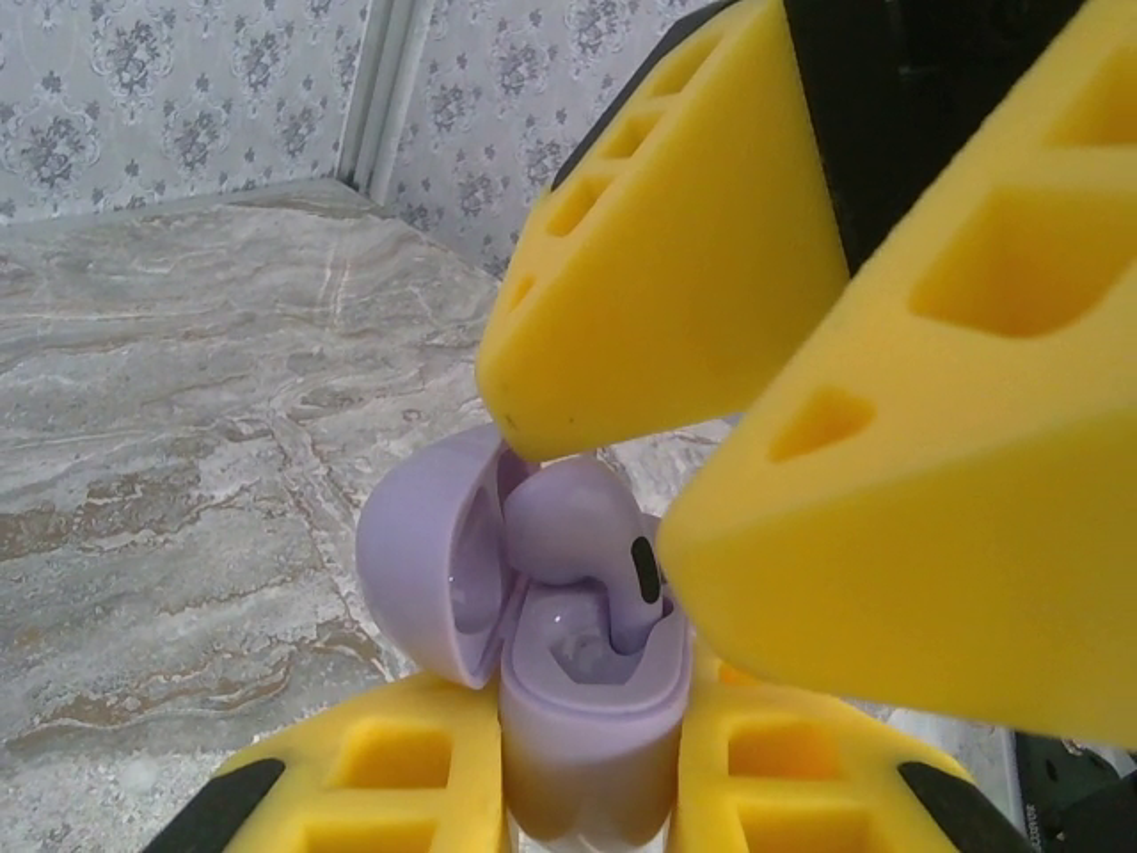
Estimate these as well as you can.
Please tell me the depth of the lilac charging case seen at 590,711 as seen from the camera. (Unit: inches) About 2.6 inches.
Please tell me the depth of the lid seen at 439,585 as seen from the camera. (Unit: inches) About 2.6 inches.
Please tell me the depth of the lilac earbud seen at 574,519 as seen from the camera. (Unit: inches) About 3.2 inches.
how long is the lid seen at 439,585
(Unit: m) 0.027 metres.
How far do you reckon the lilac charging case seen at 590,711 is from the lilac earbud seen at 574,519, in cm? Approximately 2.2 centimetres.
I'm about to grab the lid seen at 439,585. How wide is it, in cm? About 1.7 centimetres.
